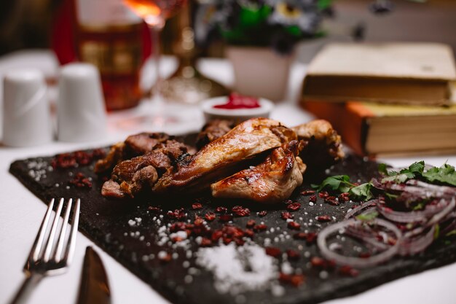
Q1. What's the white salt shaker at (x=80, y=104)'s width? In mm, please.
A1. Approximately 43 millimeters.

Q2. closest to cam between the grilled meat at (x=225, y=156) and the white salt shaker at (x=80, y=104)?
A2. That's the grilled meat.

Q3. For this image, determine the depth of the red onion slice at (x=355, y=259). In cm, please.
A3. I'd say 47.4 centimeters.

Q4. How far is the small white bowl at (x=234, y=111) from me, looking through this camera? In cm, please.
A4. I'd say 69.1 centimeters.

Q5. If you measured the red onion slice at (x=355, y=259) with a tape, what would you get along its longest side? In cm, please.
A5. Maybe 5.2 centimeters.

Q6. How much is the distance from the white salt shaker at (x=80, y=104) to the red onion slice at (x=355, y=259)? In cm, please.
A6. That's roughly 32.9 centimeters.

